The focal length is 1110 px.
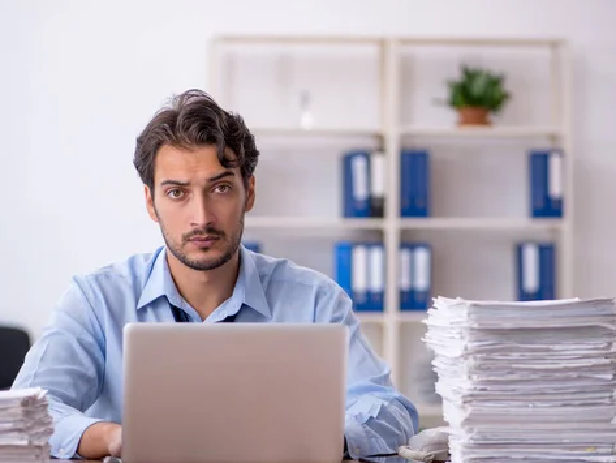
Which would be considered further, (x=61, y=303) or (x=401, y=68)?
(x=401, y=68)

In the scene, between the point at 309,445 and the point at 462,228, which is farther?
the point at 462,228

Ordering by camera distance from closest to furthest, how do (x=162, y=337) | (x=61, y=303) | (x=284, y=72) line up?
(x=162, y=337) < (x=61, y=303) < (x=284, y=72)

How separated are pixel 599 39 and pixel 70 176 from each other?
2548 millimetres

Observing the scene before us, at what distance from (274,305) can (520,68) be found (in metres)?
3.01

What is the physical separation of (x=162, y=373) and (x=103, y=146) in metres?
3.34

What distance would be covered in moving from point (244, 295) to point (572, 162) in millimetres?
2945

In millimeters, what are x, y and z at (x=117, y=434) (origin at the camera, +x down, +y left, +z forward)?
(358, 335, 1951)

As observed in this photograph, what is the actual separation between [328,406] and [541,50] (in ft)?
12.2

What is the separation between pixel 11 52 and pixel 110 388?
2939mm

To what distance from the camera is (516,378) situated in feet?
5.97

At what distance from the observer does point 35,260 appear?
5.00 metres

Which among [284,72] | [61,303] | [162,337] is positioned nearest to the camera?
[162,337]

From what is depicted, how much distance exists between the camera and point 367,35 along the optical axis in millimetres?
4920

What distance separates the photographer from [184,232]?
248 centimetres

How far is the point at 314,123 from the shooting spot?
514 cm

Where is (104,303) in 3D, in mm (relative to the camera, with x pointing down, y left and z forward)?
(160, 454, 2471)

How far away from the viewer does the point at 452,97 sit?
5.02 m

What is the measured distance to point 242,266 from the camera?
2.58 metres

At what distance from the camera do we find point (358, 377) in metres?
2.44

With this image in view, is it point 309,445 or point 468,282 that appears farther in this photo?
point 468,282

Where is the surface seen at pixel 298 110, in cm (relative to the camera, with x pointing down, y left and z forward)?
(-56, 4, 515)

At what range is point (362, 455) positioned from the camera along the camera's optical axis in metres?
2.11
